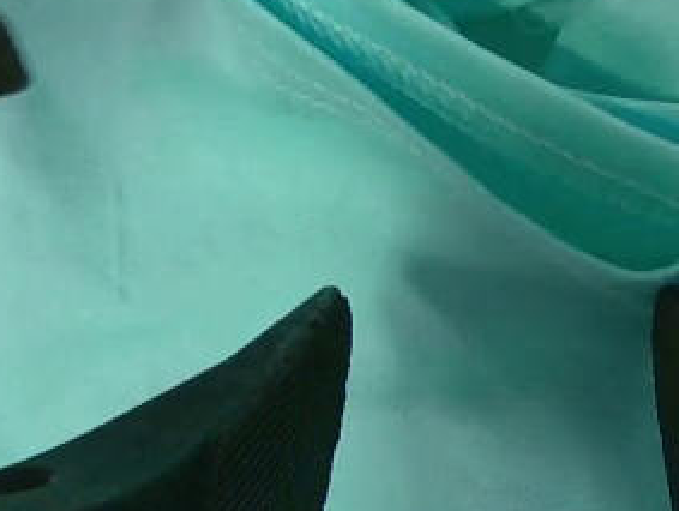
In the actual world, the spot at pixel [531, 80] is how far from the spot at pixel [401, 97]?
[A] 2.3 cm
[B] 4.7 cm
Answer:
A
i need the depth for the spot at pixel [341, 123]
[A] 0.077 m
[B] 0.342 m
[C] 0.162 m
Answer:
C
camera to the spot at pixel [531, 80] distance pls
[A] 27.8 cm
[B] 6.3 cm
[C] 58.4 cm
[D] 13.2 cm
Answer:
D
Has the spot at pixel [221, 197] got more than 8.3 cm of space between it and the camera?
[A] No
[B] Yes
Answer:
B
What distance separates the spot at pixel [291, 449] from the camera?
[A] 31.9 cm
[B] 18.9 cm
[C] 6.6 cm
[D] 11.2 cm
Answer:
D
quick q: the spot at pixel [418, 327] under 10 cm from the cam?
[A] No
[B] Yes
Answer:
A
